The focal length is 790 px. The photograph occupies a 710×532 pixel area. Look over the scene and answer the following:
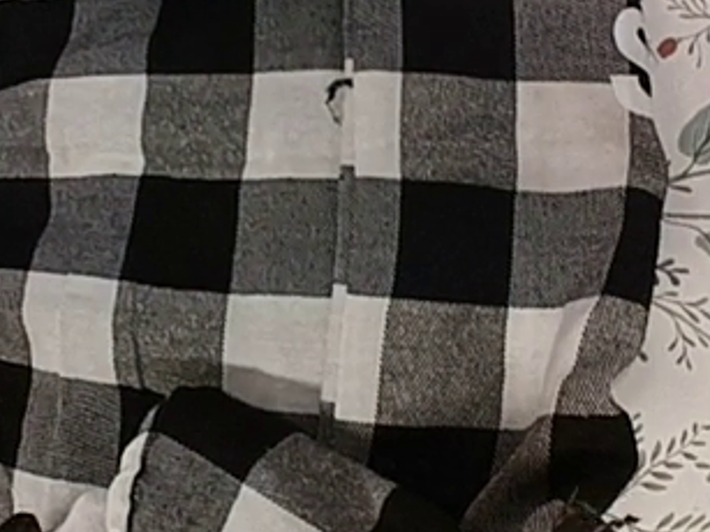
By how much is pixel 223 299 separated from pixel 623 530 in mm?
154

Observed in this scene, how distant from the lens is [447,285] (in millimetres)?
241

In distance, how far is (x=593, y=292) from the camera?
0.743 feet

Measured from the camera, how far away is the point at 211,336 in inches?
10.21

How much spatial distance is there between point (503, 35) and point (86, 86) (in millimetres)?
152

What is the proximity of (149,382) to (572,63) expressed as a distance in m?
0.177

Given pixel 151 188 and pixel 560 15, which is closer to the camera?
pixel 560 15

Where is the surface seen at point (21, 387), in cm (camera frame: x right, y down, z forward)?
(-12.3, 4.8, 27.6)

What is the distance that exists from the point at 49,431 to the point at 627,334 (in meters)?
0.201

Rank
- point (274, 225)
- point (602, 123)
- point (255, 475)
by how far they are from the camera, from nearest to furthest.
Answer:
point (255, 475), point (602, 123), point (274, 225)

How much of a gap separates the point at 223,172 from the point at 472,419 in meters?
0.118

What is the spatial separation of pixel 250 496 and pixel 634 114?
6.40 inches

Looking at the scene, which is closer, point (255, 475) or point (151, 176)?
point (255, 475)

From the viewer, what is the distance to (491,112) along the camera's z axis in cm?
24.6

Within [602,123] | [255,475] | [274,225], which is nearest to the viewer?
[255,475]

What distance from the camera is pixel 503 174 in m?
0.245

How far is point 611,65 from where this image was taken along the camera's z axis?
0.235 m

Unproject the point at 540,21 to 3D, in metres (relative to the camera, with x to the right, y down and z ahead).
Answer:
(0.061, -0.077, 0.241)

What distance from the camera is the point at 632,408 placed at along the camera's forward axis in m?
0.243

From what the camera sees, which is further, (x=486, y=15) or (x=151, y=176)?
(x=151, y=176)

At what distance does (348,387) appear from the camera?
9.53 inches

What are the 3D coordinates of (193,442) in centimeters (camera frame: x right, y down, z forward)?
(-4.8, 5.4, 23.2)

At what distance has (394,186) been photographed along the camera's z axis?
0.243 meters
